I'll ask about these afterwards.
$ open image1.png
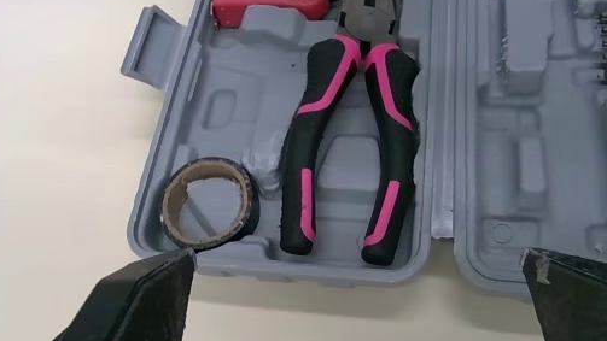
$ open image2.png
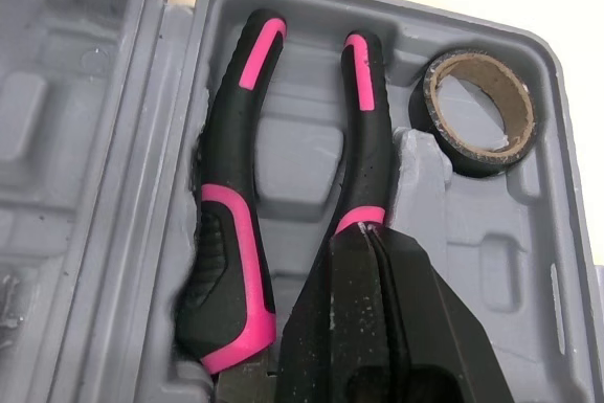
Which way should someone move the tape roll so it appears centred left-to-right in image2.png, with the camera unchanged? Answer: left
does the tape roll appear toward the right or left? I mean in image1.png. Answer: left
